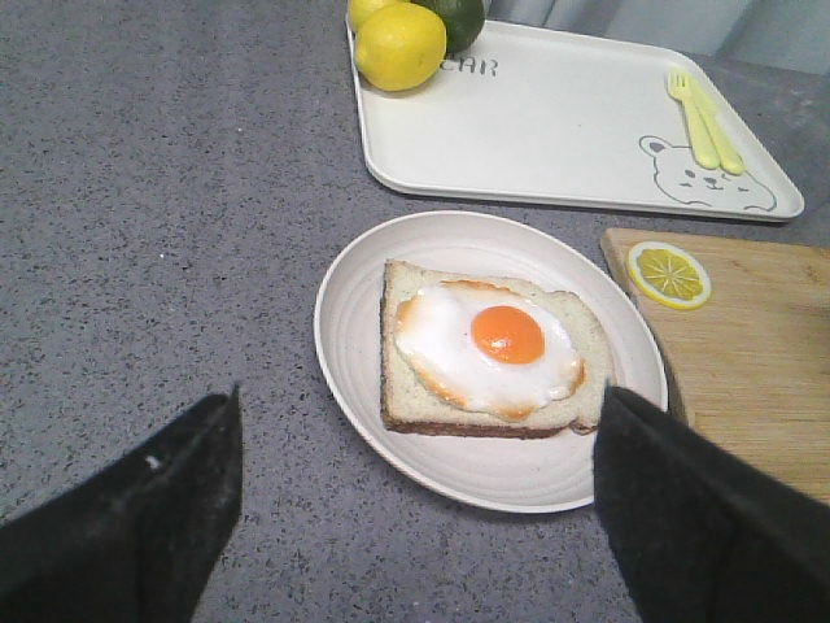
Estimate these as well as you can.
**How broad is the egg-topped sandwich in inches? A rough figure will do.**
5 inches

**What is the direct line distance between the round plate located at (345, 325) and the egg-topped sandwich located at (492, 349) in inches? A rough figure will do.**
3 inches

